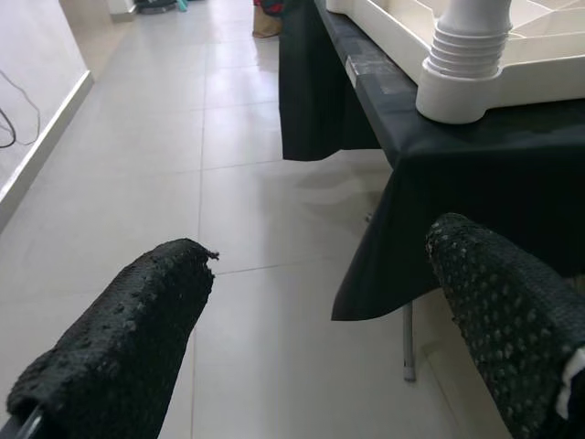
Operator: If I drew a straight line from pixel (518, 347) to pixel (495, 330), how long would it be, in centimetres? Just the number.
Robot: 0.6
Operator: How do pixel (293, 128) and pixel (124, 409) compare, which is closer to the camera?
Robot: pixel (124, 409)
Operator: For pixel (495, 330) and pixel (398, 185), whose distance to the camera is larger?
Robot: pixel (398, 185)
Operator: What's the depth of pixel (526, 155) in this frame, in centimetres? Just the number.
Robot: 27.9
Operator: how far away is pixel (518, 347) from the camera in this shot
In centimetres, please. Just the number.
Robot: 6.7
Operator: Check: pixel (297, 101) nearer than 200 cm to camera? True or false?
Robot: True.
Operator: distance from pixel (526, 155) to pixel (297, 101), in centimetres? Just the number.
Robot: 76.4
